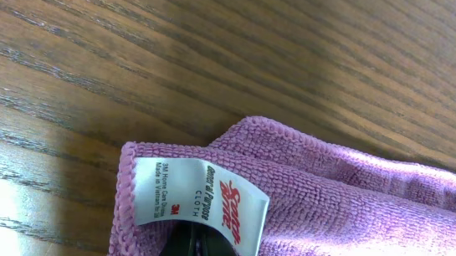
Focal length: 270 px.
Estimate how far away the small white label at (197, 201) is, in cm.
7.5
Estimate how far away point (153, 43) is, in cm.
8.6
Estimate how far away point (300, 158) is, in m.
0.10
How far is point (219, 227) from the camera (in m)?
0.08
